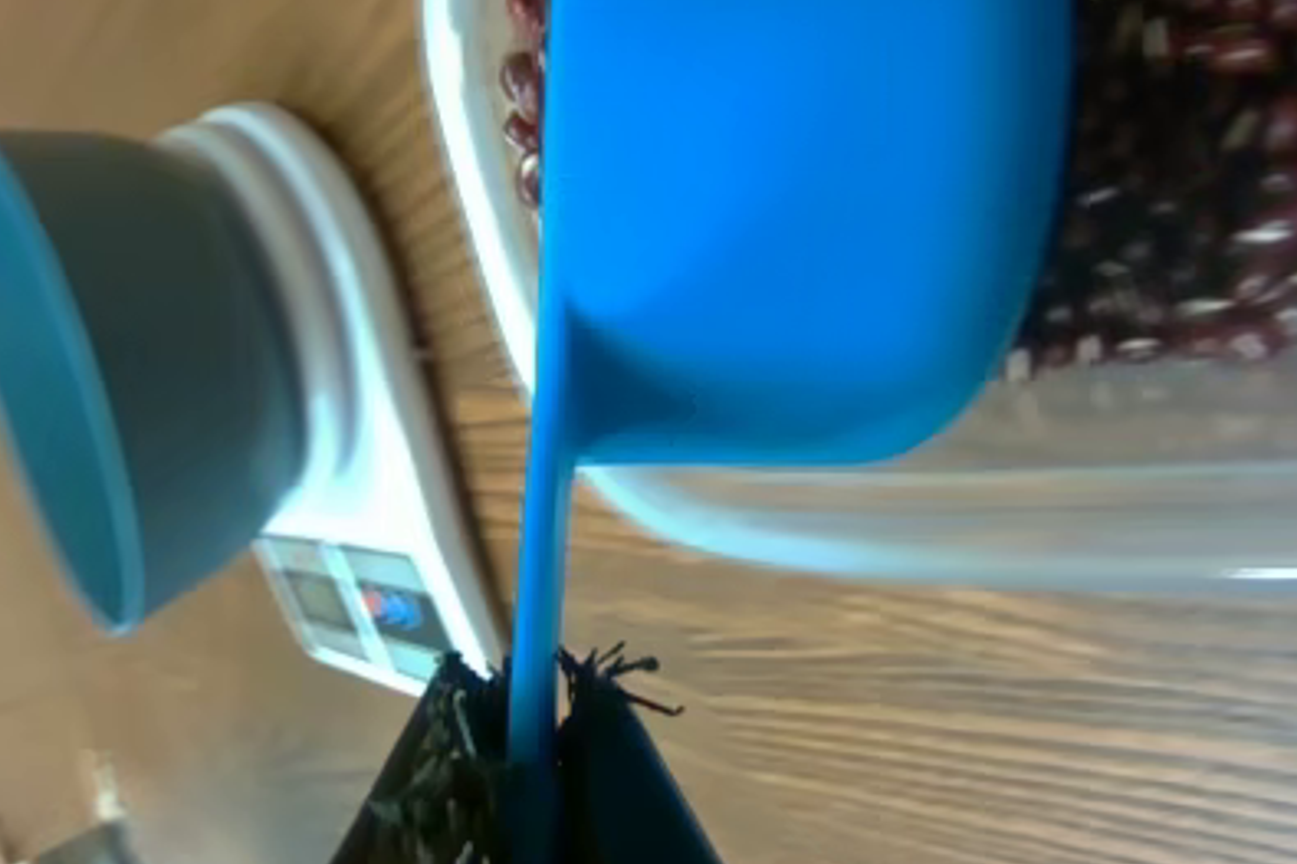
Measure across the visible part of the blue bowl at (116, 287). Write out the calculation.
True size ≈ 13.6 cm
Edges: (67, 132), (204, 575)
Apparent size = √((204 - 67)² + (575 - 132)²) = 464 px
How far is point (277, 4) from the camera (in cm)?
36.9
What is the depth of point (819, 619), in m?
0.242
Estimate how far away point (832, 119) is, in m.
0.098
